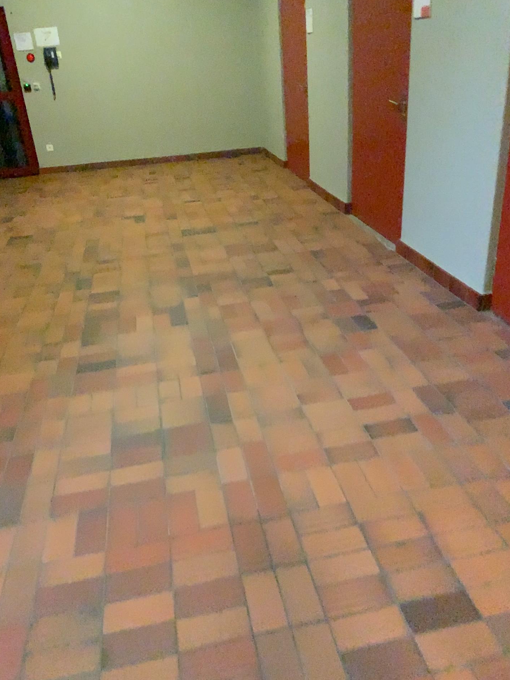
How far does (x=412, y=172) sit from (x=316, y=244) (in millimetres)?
982

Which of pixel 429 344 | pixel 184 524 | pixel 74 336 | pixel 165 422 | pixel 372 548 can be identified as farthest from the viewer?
pixel 74 336

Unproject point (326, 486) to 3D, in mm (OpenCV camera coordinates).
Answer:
(255, 519, 2026)

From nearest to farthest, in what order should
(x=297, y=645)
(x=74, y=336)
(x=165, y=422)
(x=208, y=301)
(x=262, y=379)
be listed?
(x=297, y=645) < (x=165, y=422) < (x=262, y=379) < (x=74, y=336) < (x=208, y=301)

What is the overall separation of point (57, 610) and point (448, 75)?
3.17 metres

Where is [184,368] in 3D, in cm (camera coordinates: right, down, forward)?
(-35, 14, 285)

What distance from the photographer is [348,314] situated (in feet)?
10.8

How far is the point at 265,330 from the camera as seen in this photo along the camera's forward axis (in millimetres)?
3178

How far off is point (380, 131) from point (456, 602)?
3.53m

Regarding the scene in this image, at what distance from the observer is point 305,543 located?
1796mm

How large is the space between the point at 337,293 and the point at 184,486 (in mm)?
1898

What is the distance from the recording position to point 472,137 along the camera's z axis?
302 centimetres

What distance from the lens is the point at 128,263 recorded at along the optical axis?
4.36 meters

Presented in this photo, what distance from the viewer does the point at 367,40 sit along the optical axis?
4.28 m

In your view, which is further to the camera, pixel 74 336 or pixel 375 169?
pixel 375 169

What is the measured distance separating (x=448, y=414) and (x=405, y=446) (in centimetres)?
30

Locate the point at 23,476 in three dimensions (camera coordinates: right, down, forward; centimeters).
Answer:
(-89, 52, 219)

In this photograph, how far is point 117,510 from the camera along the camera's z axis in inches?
78.1

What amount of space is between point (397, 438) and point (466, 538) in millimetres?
527

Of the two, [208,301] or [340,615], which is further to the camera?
[208,301]

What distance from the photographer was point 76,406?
2599 millimetres

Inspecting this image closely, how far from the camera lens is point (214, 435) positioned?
2340 mm

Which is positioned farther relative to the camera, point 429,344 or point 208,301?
point 208,301
